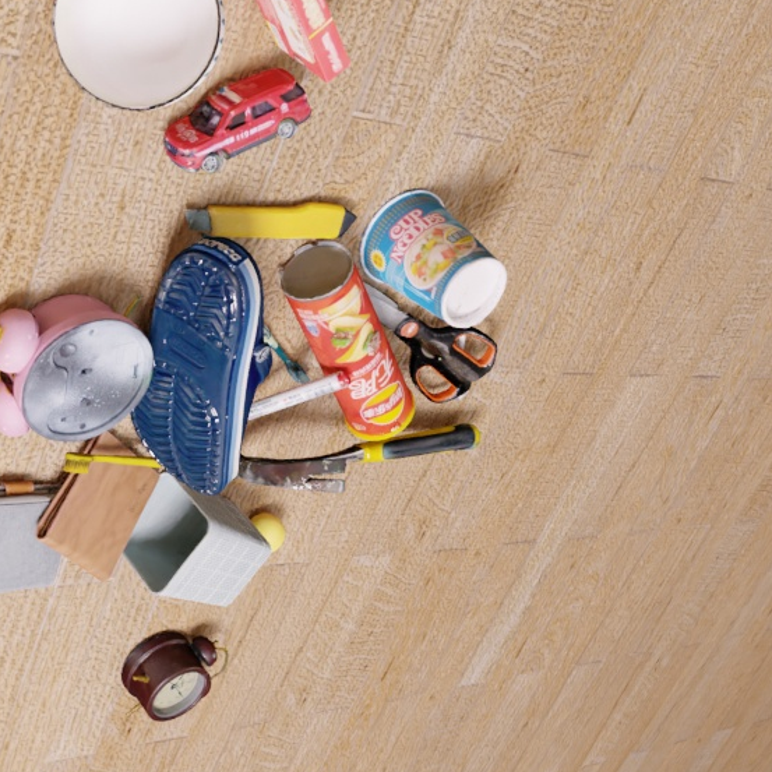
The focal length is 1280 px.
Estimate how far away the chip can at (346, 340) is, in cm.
118.2
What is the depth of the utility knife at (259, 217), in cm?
108.6
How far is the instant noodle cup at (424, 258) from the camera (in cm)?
115.2
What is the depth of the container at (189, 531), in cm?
121.7
